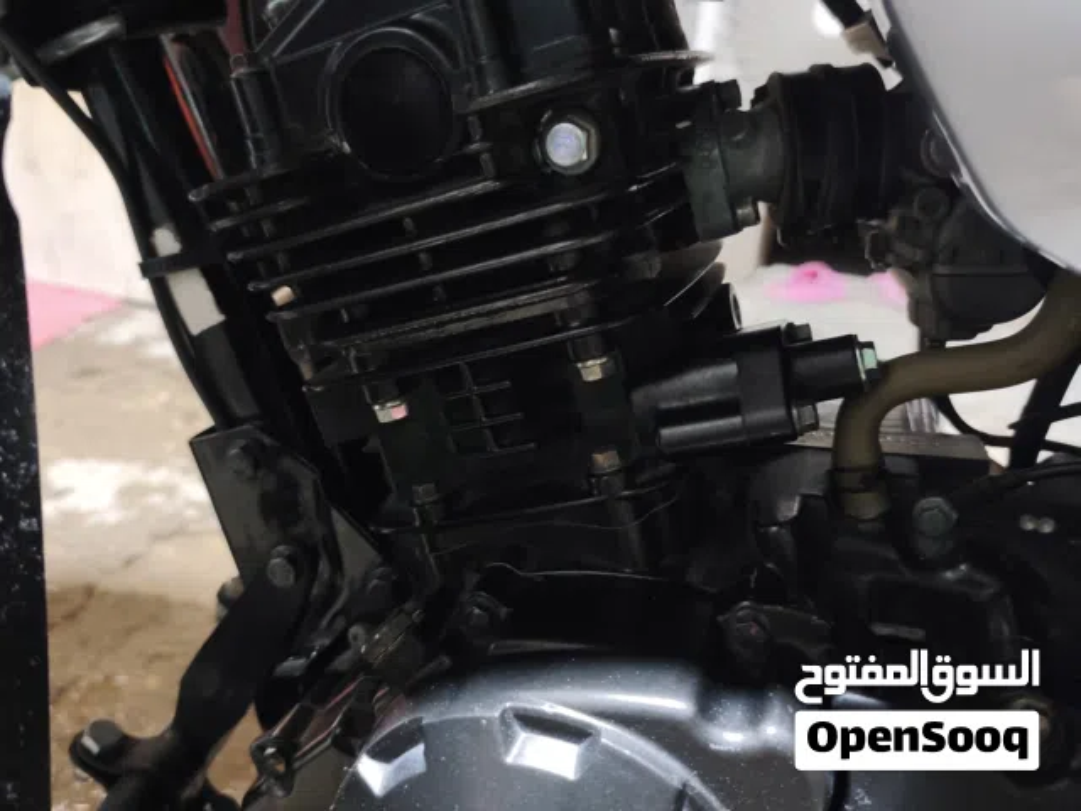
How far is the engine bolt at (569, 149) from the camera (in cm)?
34.2
